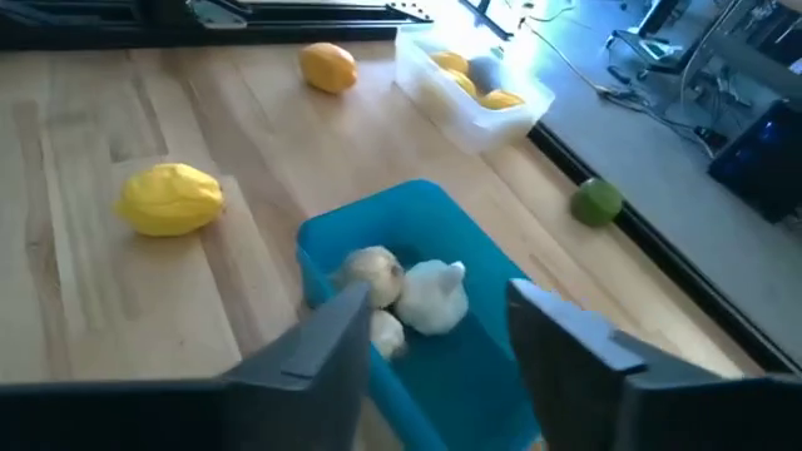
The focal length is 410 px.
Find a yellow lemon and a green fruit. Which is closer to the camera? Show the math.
Yellow lemon: at (171, 198), depth ≈ 28.4 cm
Green fruit: at (597, 199), depth ≈ 42.5 cm
Depths: 28.4 < 42.5
Closer to the camera: yellow lemon
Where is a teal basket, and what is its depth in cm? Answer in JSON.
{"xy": [449, 395], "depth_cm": 28.3}
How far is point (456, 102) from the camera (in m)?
0.448
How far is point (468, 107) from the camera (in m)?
0.436
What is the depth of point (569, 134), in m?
2.332
